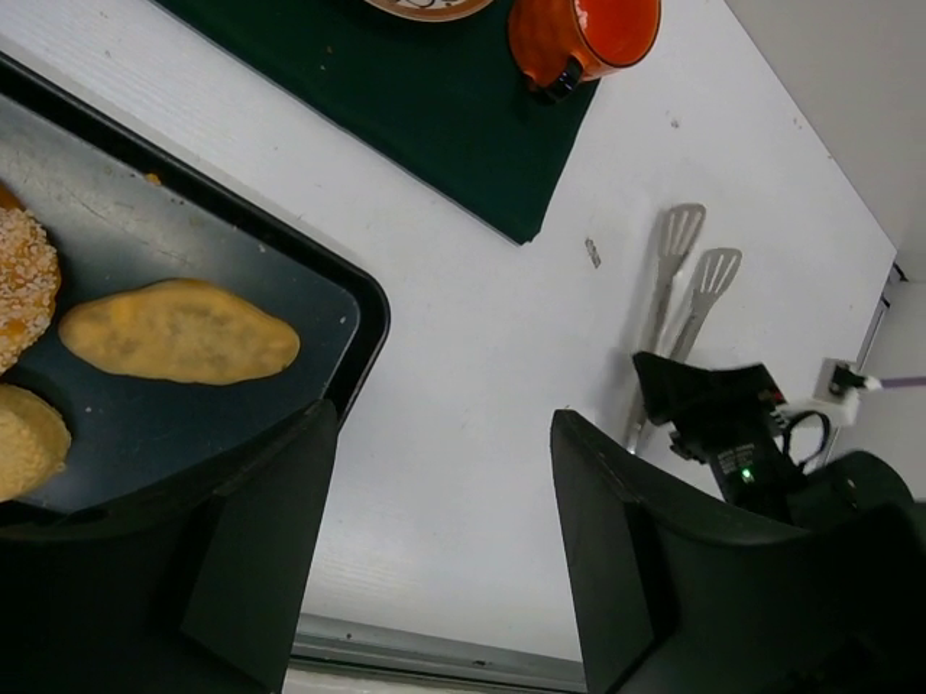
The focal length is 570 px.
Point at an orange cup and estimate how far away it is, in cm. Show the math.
Position in the image: (567, 42)
Edges: (512, 51), (648, 51)
Apparent size = 648 − 512 = 136 px
Real size ≈ 10.3 cm
Depth = focal length × real size ÷ apparent size = 570 × 10.3 ÷ 136 = 43.2 cm
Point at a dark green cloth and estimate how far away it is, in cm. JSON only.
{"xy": [436, 94], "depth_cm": 42.4}
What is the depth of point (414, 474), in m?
0.476
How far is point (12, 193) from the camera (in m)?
0.313
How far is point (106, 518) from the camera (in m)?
0.075
